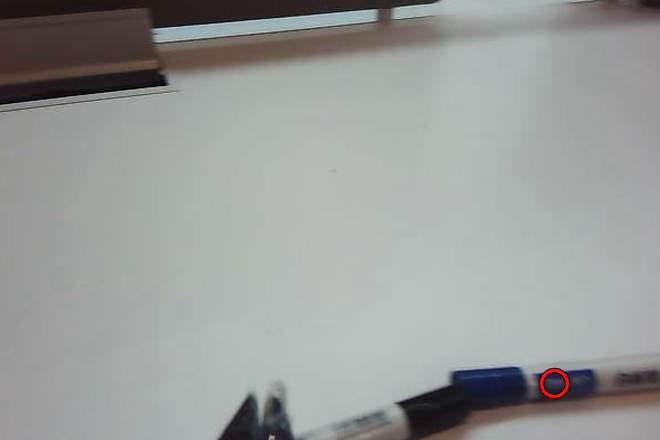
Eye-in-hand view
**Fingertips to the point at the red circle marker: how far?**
181 millimeters

